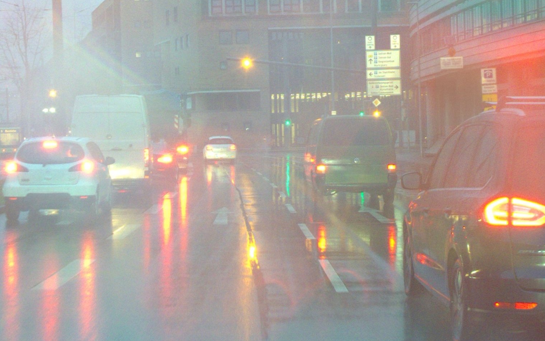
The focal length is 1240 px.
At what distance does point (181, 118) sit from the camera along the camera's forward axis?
173 ft

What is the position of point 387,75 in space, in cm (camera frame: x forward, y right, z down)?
(7917, 737, -603)

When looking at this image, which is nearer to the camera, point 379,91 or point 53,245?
point 53,245

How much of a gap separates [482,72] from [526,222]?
39791mm

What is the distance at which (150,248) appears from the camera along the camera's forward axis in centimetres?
2913

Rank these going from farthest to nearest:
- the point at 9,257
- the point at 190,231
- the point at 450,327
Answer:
the point at 190,231 > the point at 9,257 > the point at 450,327

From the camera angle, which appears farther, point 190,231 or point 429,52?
point 429,52

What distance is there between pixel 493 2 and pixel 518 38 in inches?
51.8

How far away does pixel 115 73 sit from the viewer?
76.1m

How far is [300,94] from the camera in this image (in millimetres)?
79679

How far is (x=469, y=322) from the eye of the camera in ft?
24.5

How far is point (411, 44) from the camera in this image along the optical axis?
78.7 metres

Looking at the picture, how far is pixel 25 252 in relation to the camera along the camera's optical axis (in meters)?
22.0

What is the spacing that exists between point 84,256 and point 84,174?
4.77 ft

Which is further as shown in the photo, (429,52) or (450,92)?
(429,52)

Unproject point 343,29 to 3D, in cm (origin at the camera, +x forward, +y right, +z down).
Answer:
(7915, 455, -898)

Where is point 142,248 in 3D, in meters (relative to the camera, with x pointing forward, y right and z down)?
(29.14, -3.07, 1.83)

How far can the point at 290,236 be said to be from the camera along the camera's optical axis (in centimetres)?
7959

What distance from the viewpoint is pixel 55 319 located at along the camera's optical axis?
21920 mm

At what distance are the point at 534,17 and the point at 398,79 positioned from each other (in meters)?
42.0

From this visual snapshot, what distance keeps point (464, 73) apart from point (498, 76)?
805 cm

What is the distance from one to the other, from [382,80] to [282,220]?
1100 centimetres

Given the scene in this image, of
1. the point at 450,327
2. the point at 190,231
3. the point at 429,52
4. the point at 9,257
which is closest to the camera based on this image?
the point at 450,327
